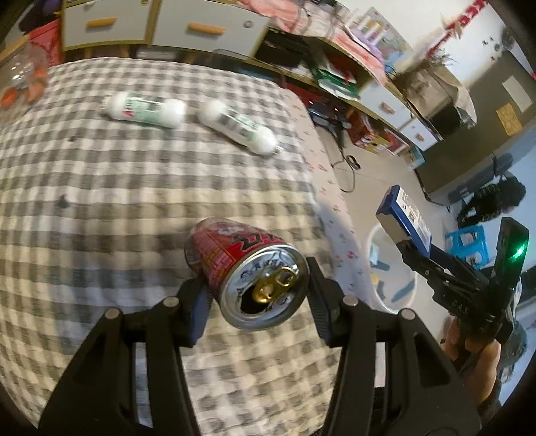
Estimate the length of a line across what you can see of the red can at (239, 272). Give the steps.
Actual span ≈ 4.1 cm
Edge pixels: (211, 292), (284, 241)
Span in the image = sqrt((284 - 211)^2 + (292 - 241)^2) = 89 px
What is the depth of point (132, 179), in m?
0.188
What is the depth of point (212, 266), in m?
0.094
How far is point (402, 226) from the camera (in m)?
0.174
